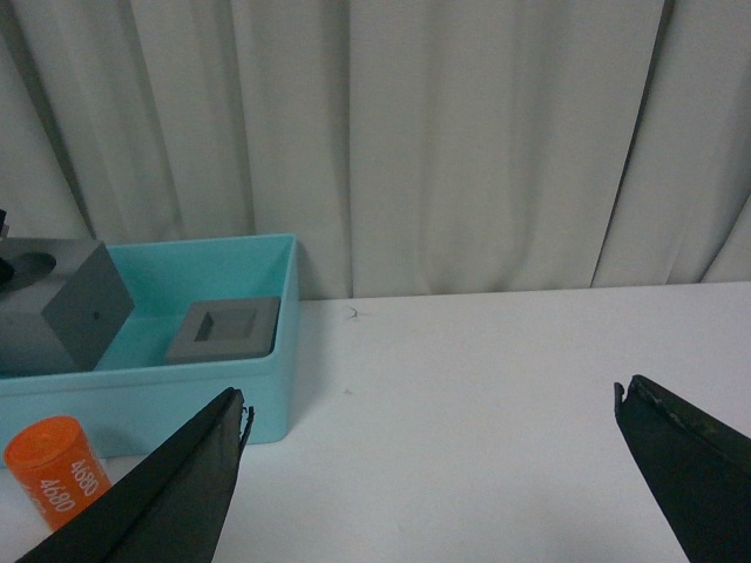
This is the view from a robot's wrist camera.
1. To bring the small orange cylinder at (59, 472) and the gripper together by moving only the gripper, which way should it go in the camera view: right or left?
left
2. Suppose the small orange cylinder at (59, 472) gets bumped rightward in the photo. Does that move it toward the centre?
yes
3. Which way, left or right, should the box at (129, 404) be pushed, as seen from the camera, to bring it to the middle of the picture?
right
